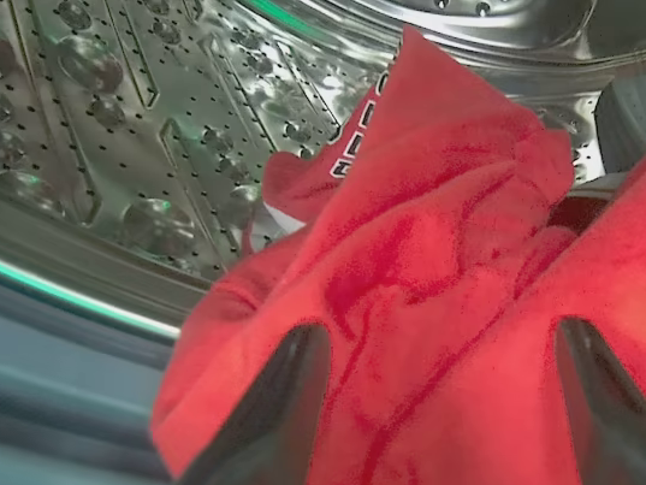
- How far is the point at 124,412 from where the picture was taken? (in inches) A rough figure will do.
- 6 in
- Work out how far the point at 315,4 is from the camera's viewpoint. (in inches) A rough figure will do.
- 15 in
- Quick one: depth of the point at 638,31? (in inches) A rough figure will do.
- 13 in
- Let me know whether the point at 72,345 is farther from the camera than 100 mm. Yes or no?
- yes
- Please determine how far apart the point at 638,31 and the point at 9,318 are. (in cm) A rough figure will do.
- 34 cm
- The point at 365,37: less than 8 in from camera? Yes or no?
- no
